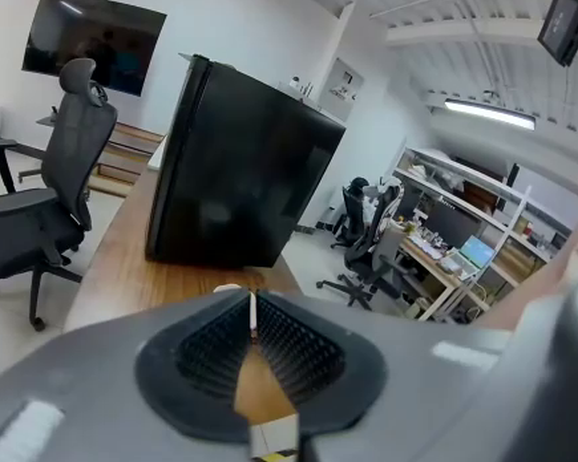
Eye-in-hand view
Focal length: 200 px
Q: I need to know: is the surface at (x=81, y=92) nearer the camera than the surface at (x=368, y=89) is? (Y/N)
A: Y.
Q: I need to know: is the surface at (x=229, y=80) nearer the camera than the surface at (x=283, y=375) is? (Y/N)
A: N.
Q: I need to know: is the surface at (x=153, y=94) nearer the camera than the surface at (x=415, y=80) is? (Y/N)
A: Y.
